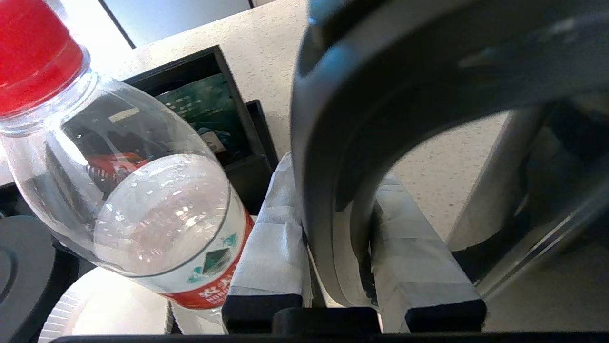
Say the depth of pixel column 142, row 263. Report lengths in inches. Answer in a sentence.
Measured from the camera, pixel column 142, row 263 is 4.8 inches away.
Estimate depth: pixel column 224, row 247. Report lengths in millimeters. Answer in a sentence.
From where the picture was taken, pixel column 224, row 247 is about 143 millimeters away.
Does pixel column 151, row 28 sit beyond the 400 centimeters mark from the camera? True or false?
false
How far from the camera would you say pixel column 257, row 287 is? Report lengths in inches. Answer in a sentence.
The camera sees pixel column 257, row 287 at a depth of 2.9 inches.
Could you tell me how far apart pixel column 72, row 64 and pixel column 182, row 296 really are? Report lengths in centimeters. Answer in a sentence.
Pixel column 182, row 296 lies at a distance from pixel column 72, row 64 of about 11.1 centimeters.
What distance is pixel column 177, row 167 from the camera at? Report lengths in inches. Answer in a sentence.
The camera is separated from pixel column 177, row 167 by 4.6 inches.
